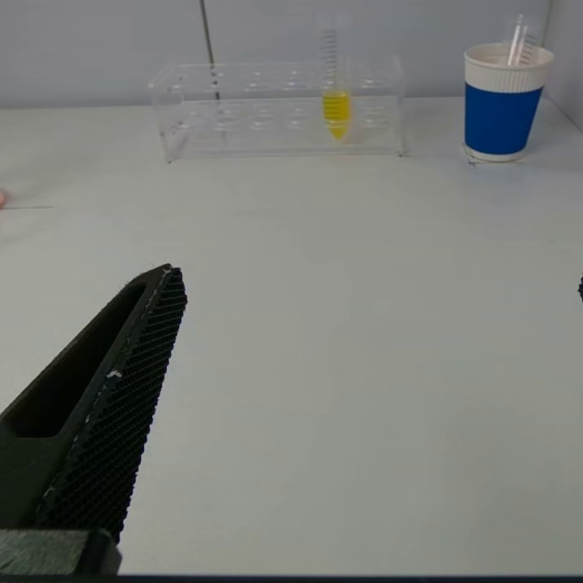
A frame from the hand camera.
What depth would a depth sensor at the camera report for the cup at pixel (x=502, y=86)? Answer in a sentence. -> The camera depth at the cup at pixel (x=502, y=86) is 451 mm.
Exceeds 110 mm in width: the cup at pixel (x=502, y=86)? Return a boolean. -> false
